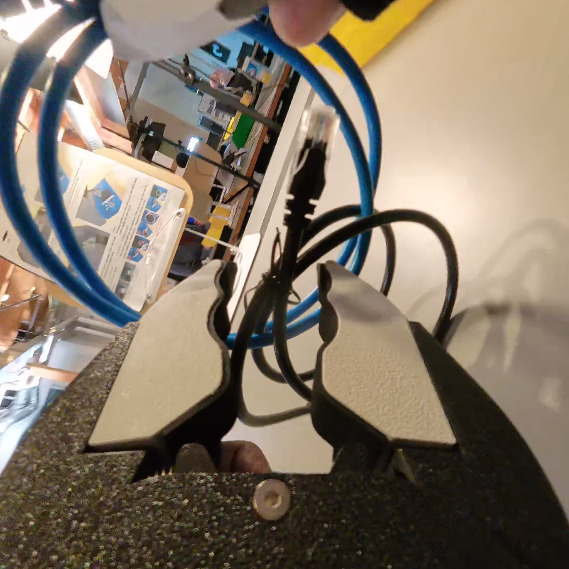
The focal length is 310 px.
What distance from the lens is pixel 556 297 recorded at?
0.145 m

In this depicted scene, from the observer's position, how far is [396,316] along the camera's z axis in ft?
0.312

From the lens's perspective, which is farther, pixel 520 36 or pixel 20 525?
pixel 520 36

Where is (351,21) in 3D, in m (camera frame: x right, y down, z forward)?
(0.077, -0.311, 0.375)

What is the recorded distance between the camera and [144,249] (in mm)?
660

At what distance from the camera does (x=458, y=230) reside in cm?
20.6

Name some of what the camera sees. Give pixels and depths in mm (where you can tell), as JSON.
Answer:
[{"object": "white table", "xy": [505, 158], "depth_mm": 193}, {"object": "black ethernet cord", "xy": [305, 191]}]

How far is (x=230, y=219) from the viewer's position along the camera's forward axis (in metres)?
2.020

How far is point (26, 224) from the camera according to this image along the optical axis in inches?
3.69

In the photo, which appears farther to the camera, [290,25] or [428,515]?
[290,25]

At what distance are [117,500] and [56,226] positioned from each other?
9.1cm

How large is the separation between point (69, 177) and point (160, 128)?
1.264 meters

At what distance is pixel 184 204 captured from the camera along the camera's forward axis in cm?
66.6

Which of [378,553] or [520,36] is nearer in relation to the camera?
[378,553]

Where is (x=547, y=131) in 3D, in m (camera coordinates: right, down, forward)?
(0.142, -0.083, 0.176)

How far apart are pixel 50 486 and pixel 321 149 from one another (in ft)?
0.348

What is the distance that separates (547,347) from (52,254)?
20.0cm

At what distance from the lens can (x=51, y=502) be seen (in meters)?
0.051
